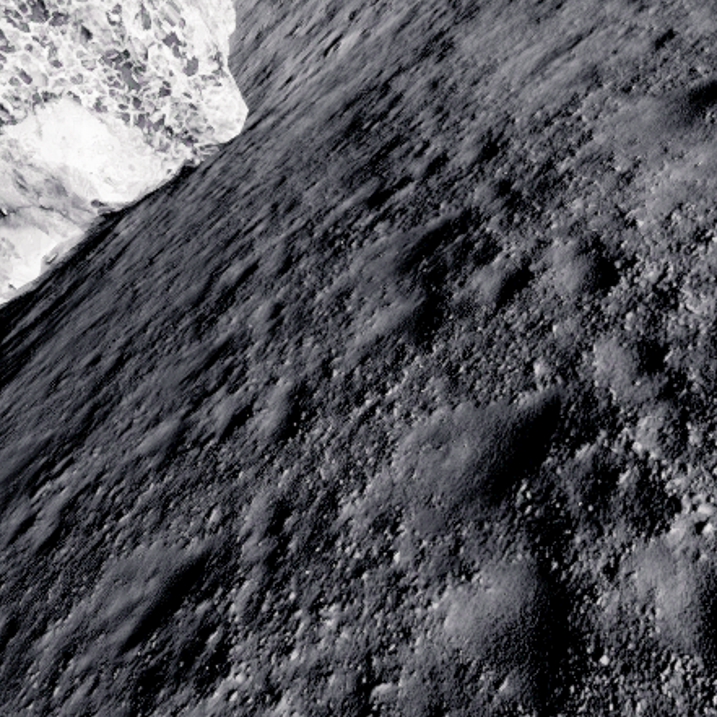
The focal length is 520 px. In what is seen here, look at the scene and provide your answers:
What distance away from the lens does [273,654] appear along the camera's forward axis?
4589mm

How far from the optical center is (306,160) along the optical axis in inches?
517

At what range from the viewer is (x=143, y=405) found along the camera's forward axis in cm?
895

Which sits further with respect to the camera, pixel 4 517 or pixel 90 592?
pixel 4 517

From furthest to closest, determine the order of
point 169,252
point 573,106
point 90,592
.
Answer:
point 169,252
point 573,106
point 90,592

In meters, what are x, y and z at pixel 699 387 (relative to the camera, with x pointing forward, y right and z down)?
(4.38, 2.93, 0.26)

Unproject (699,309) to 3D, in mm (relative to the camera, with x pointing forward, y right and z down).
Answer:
(4907, 3257, -454)

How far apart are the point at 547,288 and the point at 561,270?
12.3 inches

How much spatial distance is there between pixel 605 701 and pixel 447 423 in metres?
2.76

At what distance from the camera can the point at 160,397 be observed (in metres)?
8.86

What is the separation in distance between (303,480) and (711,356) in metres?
4.23

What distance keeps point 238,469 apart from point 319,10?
2180 centimetres

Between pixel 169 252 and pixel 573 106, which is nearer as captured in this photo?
pixel 573 106

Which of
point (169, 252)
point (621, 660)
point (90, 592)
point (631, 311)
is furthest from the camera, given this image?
point (169, 252)

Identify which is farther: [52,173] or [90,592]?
[52,173]

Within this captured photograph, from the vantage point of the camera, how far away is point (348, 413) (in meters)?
6.30

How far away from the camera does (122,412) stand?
9.18 metres

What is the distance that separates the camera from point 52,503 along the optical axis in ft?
27.1

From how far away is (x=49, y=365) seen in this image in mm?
12792

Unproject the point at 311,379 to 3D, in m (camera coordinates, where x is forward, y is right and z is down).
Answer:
(7.12, -0.64, 0.31)

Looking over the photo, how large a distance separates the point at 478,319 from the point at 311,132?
10125 mm

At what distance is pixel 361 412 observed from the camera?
6207 millimetres

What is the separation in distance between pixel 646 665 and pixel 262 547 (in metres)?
3.68
